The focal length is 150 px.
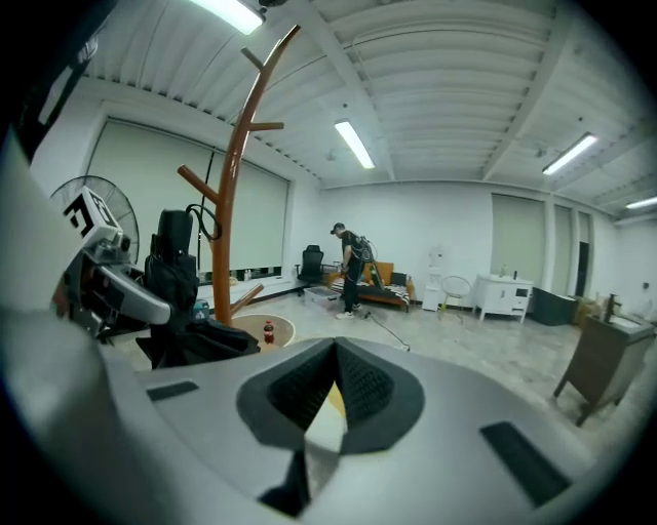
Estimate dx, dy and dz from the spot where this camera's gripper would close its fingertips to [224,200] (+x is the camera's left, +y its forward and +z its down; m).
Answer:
(0.188, 0.122, -0.158)

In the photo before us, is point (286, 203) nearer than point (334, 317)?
No

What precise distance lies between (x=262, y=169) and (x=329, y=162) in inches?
54.00

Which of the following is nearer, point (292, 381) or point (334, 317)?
point (292, 381)

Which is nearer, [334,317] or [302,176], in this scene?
[334,317]

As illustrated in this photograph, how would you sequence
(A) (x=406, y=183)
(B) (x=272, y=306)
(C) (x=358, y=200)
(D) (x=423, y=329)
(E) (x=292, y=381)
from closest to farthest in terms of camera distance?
(E) (x=292, y=381) < (D) (x=423, y=329) < (B) (x=272, y=306) < (A) (x=406, y=183) < (C) (x=358, y=200)

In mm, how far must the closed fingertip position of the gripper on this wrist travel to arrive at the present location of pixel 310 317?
2388

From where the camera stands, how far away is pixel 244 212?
8.112 feet

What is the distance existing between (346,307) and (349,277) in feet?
1.619

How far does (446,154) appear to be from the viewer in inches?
80.60

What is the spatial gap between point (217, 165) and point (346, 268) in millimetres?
2629

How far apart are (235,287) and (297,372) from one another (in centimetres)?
271.6

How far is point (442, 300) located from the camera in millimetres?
2739

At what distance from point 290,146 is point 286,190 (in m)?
1.052

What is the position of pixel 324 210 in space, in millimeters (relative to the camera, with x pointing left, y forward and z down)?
(267, 4046, -1332)

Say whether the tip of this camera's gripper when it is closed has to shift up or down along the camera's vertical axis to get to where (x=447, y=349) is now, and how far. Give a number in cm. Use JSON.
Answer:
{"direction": "down", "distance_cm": 102.6}

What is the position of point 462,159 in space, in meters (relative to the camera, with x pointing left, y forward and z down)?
(-2.324, 2.040, -1.840)

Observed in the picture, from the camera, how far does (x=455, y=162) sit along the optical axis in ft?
7.218

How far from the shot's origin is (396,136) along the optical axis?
1.932 meters

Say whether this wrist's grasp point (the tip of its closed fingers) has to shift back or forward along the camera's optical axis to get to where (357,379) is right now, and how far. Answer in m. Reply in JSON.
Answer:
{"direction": "back", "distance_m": 0.023}

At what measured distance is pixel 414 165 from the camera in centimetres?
266.1

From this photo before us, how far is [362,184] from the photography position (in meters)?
3.441

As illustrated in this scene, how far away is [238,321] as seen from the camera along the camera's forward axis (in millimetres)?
1146

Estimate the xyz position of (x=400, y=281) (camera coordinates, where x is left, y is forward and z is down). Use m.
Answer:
(-1.409, 3.146, 0.456)

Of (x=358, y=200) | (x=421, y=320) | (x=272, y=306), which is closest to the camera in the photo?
(x=421, y=320)

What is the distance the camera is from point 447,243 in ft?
8.988

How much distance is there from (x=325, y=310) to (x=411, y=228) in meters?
2.414
